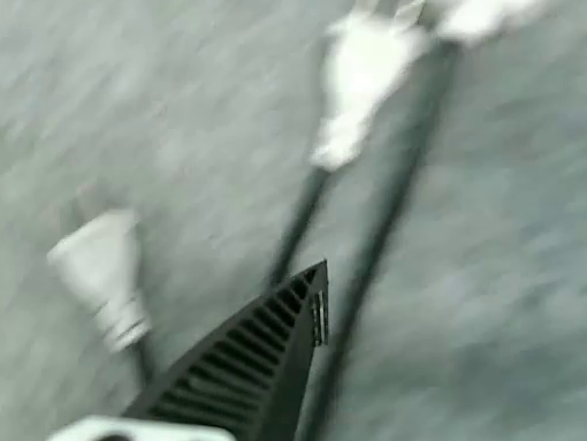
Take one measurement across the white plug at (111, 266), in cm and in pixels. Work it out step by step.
True size ≈ 3.8 cm
Edge pixels: (83, 225), (148, 318)
Apparent size = √((148 − 83)² + (318 − 225)²) = 113 px
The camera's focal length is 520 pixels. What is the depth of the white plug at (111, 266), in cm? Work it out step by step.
Distance from the camera = focal length × true size ÷ apparent size = 520 × 3.8 ÷ 113 = 17.5 cm
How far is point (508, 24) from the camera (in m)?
0.14
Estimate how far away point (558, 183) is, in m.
0.13
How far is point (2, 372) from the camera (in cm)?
18.2
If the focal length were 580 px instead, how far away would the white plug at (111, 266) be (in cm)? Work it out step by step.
Distance from the camera = focal length × true size ÷ apparent size = 580 × 3.8 ÷ 113 = 19.5 cm
